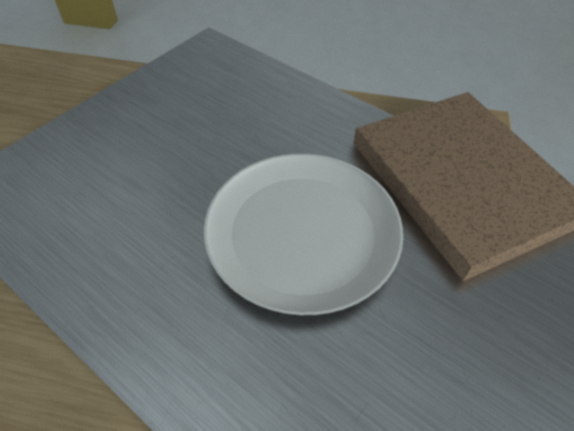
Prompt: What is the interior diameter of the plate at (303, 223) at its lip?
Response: ~160 mm

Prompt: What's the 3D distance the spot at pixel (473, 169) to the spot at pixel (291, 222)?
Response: ~171 mm

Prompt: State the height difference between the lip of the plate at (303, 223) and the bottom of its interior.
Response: ~11 mm

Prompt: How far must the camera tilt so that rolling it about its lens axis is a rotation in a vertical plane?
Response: ~52 degrees

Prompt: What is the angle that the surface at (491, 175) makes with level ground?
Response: ~0 degrees

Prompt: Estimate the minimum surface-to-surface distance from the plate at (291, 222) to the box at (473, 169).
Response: ~13 mm

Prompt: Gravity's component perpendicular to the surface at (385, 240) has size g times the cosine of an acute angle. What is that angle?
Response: ~22 degrees

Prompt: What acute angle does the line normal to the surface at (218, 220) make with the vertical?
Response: ~26 degrees

